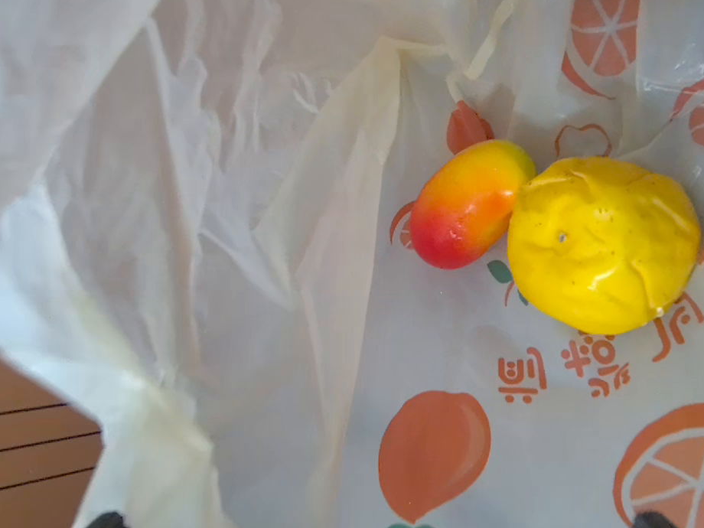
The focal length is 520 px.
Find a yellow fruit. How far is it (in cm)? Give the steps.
Position in the image: (604, 226)
Edge pixels: (571, 326), (631, 164)
Apparent span = √((631 − 571)² + (326 − 164)²) = 173 px
Real span ≈ 6.6 cm
Distance = focal length × real span / apparent span = 520 × 6.6 / 173 = 19.8 cm
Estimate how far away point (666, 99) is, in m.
0.236
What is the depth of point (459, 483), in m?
0.214
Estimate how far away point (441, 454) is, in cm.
22.6
